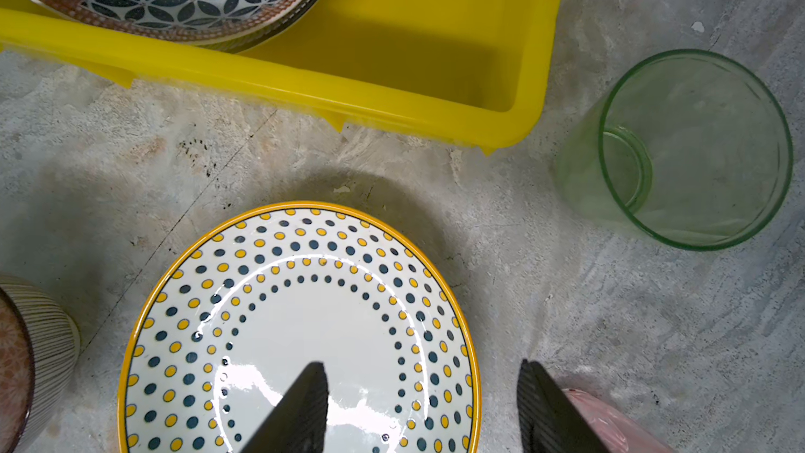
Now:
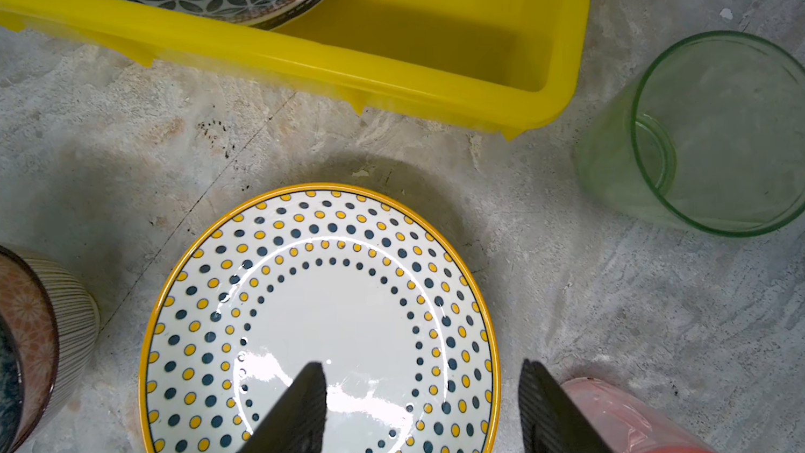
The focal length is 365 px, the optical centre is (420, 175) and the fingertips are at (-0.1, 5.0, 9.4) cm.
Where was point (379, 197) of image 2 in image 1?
[359, 214]
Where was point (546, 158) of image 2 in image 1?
[525, 171]
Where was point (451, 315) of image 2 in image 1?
[432, 330]
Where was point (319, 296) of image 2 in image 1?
[302, 312]
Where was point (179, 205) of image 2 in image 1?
[160, 224]
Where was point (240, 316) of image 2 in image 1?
[221, 335]
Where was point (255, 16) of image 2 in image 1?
[229, 33]
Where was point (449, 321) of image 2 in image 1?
[430, 336]
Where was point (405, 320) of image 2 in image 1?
[387, 336]
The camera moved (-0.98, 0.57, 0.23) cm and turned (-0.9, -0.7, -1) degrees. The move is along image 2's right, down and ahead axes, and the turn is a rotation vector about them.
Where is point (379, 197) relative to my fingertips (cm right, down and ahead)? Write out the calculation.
Same point in image 1: (359, 214)
Lens distortion: small
Without the rotation = (359, 214) rotated by (0.9, 0.7, 1) degrees = (363, 207)
Shift in x = 363 - 379 = -16 px
Pixels from centre = 363 - 420 = -57 px
Depth = (focal length · move right - pixels from centre · move ahead) / shift = (365 · (-0.98) - (-57) · 0.23) / (-16) = (-357.7 - (-13.11)) / (-16) = -344.59 / (-16) = 21.5 cm
Right of the camera = (x - centre x) · depth / focal length = (379 - 420) · 21.5 / 365 = -2.4 cm
Down from the camera = (y - centre y) · depth / focal length = (197 - 175) · 21.5 / 365 = 1.3 cm
Offset = (right, down, depth) - fingertips = (-2.4, 1.3, 21.5) - (-0.1, 5.0, 9.4) = (-2.3, -3.7, 12.1) cm
If I closed now, would that point be between the fingertips? no
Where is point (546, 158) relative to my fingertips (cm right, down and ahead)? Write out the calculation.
Same point in image 1: (525, 171)
Lens distortion: small
Without the rotation = (525, 171) rotated by (0.9, 0.7, 1) degrees = (530, 167)
Shift in x = 530 - 546 = -16 px
Pixels from centre = 530 - 420 = 110 px
Depth = (focal length · move right - pixels from centre · move ahead) / shift = (365 · (-0.98) - 110 · 0.23) / (-16) = (-357.7 - 25.3) / (-16) = -383 / (-16) = 23.9 cm
Right of the camera = (x - centre x) · depth / focal length = (546 - 420) · 23.9 / 365 = 8.3 cm
Down from the camera = (y - centre y) · depth / focal length = (158 - 175) · 23.9 / 365 = -1.1 cm
Offset = (right, down, depth) - fingertips = (8.3, -1.1, 23.9) - (-0.1, 5.0, 9.4) = (8.4, -6.1, 14.5) cm
If I closed now, would that point be between the fingertips? no
